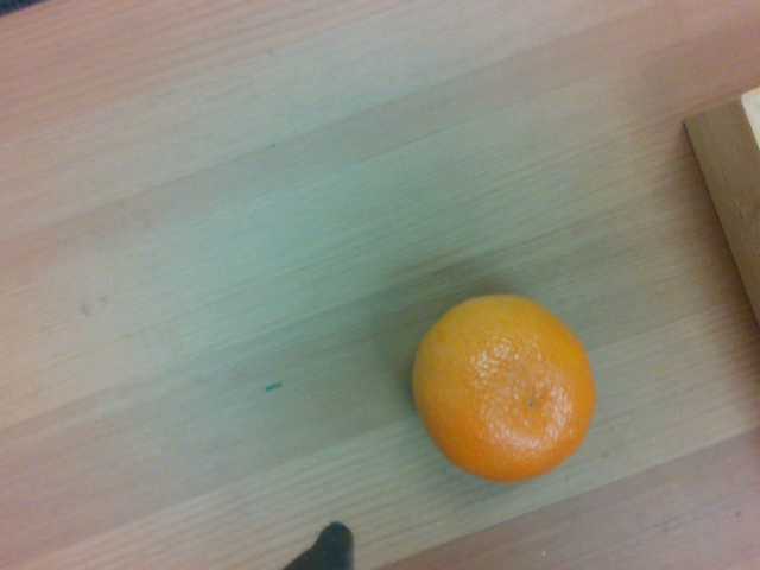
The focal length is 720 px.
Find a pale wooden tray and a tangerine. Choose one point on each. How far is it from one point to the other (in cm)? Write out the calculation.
Pale wooden tray: pixel (727, 191), depth ≈ 22.1 cm
Tangerine: pixel (505, 387), depth ≈ 19.1 cm
Gap across the image ≈ 9.1 cm
Depth gap = 22.1 − 19.1 = 3.0 cm
Distance = √(gap across the image² + depth gap²) = √(9.1² + 3.0²) = 9.6 cm
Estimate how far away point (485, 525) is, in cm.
23.3
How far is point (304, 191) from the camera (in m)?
0.229
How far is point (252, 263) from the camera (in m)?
0.229
